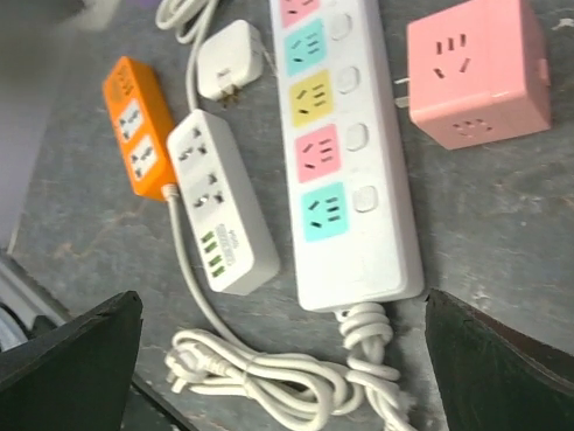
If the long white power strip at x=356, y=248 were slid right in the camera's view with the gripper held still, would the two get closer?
no
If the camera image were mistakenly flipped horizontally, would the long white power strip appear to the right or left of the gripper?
left
